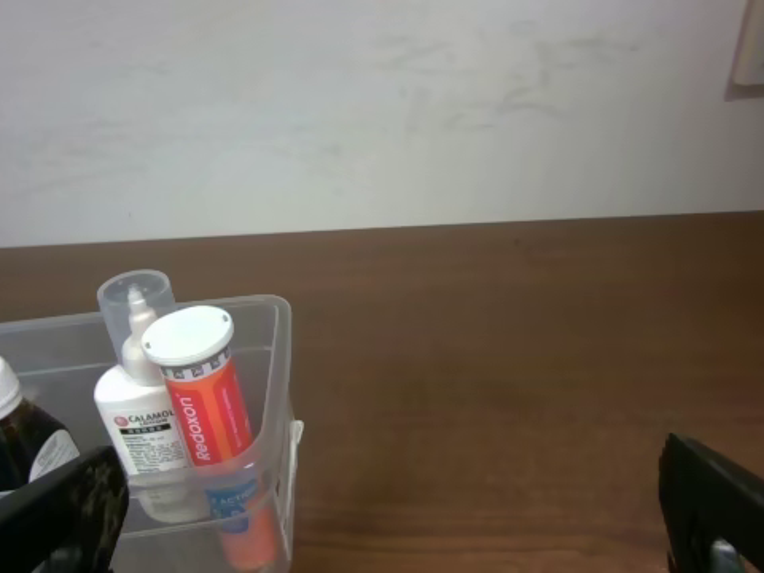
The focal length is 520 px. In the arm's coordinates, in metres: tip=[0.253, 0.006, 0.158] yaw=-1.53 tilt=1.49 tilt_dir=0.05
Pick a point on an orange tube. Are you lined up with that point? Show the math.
Orange tube: at (206, 409)
Where the gripper would land if lowered vertically: below the picture
Error right in the picture ≈ -0.070 m
Error up in the picture ≈ 0.087 m
Picture right, in the arm's axes = (cos(yaw), sin(yaw)) = (cos(-1.53), sin(-1.53)) = (0.041, -0.999)
Picture up, in the arm's axes = (-sin(yaw), cos(yaw)) = (0.999, 0.041)
Move = error right × picture right + error up × picture up = -0.070 × (0.041, -0.999) + 0.087 × (0.999, 0.041) = (0.084, 0.073) m
New position = tip + move = (0.253, 0.006) + (0.084, 0.073) = (0.337, 0.079) m
Length of the move = √(0.084² + 0.073²) = 0.111 m
Lined up (within 0.02 m)? 0.111 ≥ 0.02, so no
